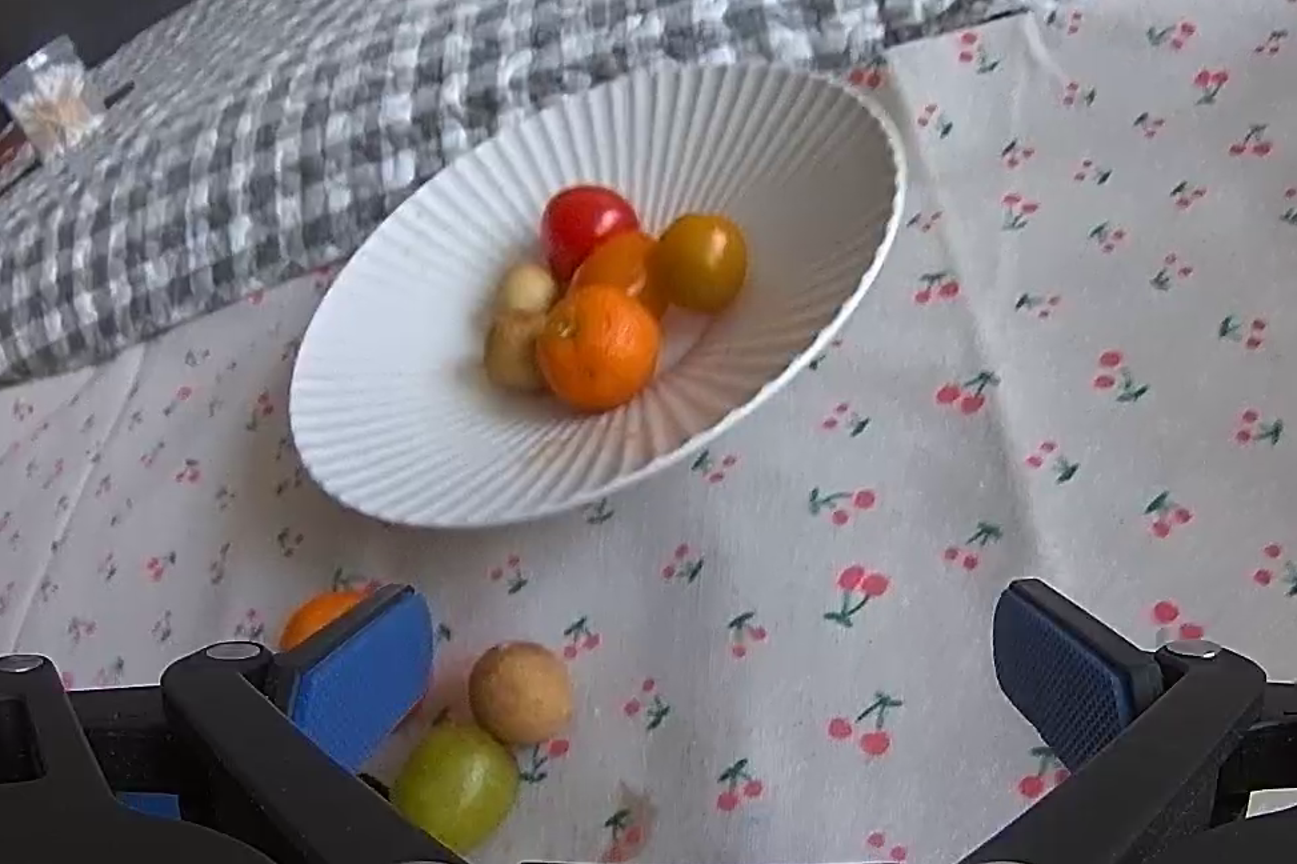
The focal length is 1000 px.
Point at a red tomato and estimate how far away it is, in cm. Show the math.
Pixel: (583, 220)
Endpoints: (544, 251), (618, 195)
Apparent size = √((618 − 544)² + (251 − 195)²) = 93 px
Real size ≈ 3.4 cm
Depth = focal length × real size ÷ apparent size = 1000 × 3.4 ÷ 93 = 36.6 cm
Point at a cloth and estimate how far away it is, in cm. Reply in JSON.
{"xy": [1243, 328], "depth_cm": 25.0}
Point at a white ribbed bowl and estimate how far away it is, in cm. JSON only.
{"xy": [397, 419], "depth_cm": 31.9}
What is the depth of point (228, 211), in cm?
46.6
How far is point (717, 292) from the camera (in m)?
0.31
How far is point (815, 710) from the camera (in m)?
0.22
